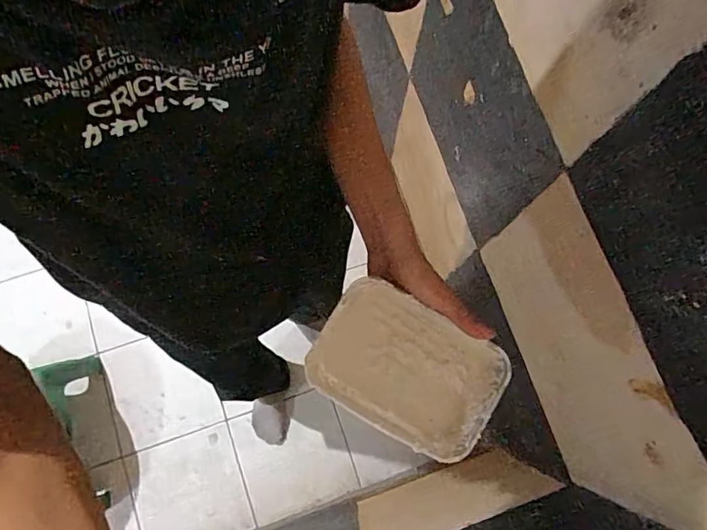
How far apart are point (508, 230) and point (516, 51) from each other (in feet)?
0.939

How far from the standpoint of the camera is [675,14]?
0.374 metres

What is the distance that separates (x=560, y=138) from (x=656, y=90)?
0.164m

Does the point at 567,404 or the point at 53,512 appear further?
the point at 567,404

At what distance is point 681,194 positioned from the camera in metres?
0.424

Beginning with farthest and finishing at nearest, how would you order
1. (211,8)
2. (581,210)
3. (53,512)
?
(581,210) → (211,8) → (53,512)

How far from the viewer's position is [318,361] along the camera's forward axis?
0.481 m

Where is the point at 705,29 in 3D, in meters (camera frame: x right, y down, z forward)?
(0.251, -0.168, 0.352)

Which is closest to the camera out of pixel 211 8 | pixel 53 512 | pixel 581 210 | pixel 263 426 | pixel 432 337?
pixel 53 512

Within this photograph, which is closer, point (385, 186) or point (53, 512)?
point (53, 512)

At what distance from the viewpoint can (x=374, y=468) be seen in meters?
1.303

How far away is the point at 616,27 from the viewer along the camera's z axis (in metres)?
0.438

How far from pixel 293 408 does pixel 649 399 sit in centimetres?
97.7

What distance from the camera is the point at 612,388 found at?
0.633 metres

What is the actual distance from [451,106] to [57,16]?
0.596 m

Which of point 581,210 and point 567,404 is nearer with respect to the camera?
point 581,210

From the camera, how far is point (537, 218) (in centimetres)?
69.1

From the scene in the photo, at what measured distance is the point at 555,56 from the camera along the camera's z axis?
0.539m

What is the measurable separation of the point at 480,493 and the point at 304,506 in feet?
1.596

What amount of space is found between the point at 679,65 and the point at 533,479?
0.867 m

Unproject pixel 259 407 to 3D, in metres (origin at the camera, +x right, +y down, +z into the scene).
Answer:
(-0.255, 0.387, 1.344)

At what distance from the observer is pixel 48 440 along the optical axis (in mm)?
317

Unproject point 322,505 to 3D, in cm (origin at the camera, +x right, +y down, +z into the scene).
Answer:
(-8.2, 63.1, 129.6)
